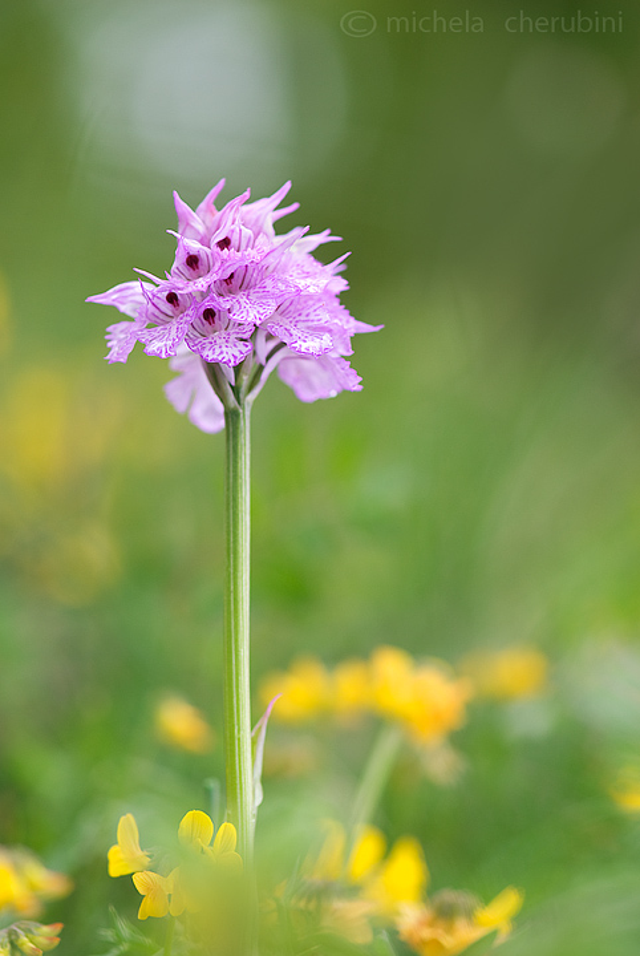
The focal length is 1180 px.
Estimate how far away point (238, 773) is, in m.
0.142
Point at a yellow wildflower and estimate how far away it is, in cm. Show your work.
Pixel: (456, 922)
Edges: (399, 934), (521, 906)
Apparent size = sqrt((521 - 399)**2 + (934 - 906)**2) = 125 px
Actual size ~ 1.7 cm
Distance from the camera = focal length * actual size / apparent size = 1180 * 1.7 / 125 = 16.0 cm
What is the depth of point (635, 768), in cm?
20.2
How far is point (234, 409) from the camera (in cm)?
14.6
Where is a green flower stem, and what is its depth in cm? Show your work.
Pixel: (237, 634)
Edges: (237, 406), (248, 869)
Apparent size = sqrt((248 - 237)**2 + (869 - 406)**2) = 463 px
Actual size ~ 5.6 cm
Distance from the camera = focal length * actual size / apparent size = 1180 * 5.6 / 463 = 14.3 cm
